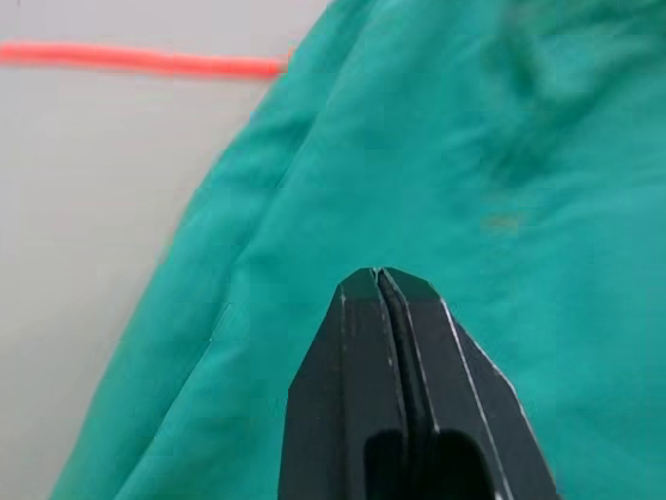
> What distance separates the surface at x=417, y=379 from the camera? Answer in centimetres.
6.3 cm
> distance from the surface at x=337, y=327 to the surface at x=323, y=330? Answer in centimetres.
0.3 cm
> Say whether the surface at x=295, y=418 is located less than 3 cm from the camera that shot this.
No
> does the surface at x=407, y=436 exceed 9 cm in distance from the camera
No
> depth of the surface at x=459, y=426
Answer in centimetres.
5.7 cm
